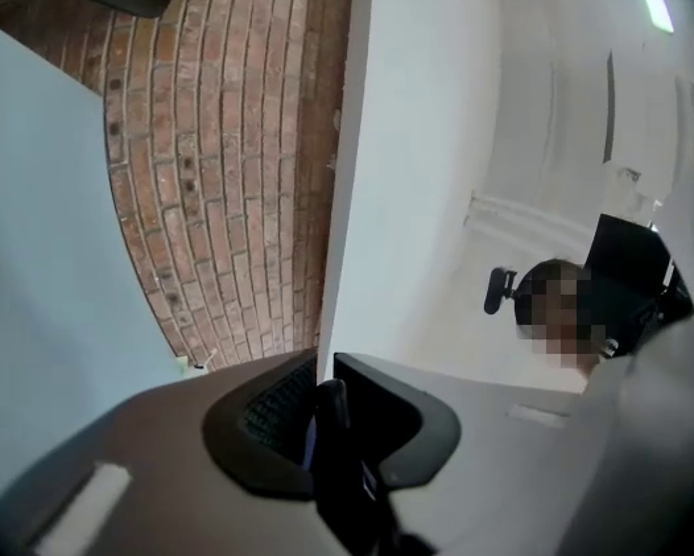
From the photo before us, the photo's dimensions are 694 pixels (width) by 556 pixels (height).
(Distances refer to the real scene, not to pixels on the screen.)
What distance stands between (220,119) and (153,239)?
36.4cm

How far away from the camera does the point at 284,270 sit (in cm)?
73.6

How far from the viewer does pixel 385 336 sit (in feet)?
4.698

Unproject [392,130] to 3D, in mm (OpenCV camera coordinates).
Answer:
(164, -487, 558)

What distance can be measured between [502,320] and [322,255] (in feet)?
5.901

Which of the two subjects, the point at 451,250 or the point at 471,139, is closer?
the point at 471,139

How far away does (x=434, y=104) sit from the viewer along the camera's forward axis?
0.620m

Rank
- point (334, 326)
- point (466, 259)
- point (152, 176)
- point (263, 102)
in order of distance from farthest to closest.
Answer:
point (466, 259) → point (334, 326) → point (263, 102) → point (152, 176)

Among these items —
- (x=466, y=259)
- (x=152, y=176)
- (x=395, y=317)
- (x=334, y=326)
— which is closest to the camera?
(x=152, y=176)

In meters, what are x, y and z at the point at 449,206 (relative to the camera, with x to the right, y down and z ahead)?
(0.642, -0.428, 1.132)

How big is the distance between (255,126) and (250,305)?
2.014ft

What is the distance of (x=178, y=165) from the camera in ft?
1.114

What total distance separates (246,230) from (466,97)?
1268mm

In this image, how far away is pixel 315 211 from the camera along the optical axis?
0.695m

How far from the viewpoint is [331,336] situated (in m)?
0.951

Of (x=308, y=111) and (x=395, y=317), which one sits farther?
(x=395, y=317)

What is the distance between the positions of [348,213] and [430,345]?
214.0 cm

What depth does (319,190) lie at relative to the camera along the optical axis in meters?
0.661

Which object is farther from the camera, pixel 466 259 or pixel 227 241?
pixel 466 259

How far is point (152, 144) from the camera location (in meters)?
0.270

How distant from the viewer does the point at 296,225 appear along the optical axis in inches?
26.32

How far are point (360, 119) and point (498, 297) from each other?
56.7cm

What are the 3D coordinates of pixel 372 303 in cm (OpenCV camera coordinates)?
(13.4, 13.1, 104.2)
